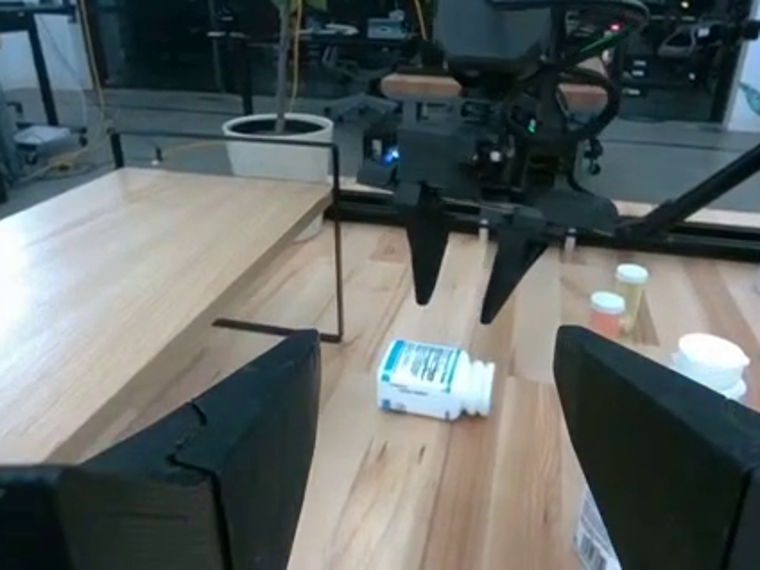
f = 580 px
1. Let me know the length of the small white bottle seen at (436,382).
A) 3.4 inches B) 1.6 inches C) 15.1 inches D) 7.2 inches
A) 3.4 inches
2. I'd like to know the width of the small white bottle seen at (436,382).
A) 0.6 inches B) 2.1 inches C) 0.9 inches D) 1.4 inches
B) 2.1 inches
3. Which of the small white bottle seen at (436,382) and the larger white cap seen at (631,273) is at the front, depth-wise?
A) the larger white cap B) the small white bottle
B) the small white bottle
